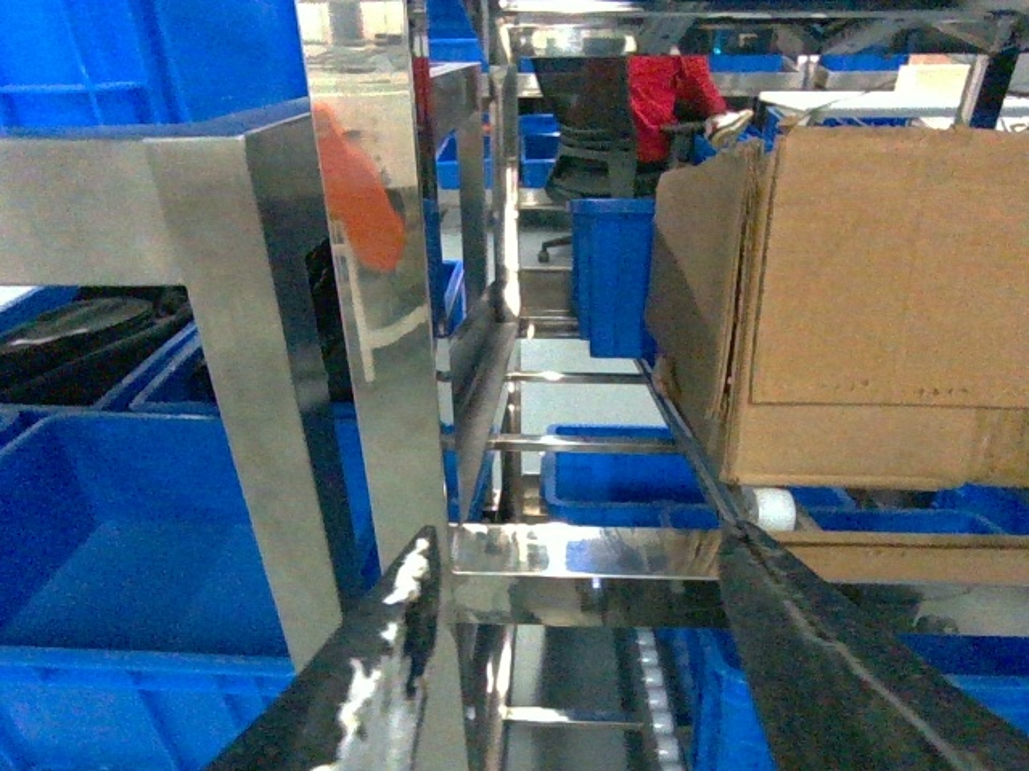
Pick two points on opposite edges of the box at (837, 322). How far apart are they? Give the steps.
Real span: about 19.4 cm
Endpoints: (837, 129), (837, 485)
Apparent span = 485 - 129 = 356 px
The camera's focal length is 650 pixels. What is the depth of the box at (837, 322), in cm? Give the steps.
Distance = focal length * real span / apparent span = 650 * 19.4 / 356 = 35.4 cm
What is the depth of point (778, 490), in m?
0.379
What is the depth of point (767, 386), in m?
0.359
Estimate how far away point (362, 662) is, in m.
0.071
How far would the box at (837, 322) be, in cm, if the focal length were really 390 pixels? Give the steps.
Distance = focal length * real span / apparent span = 390 * 19.4 / 356 = 21.3 cm
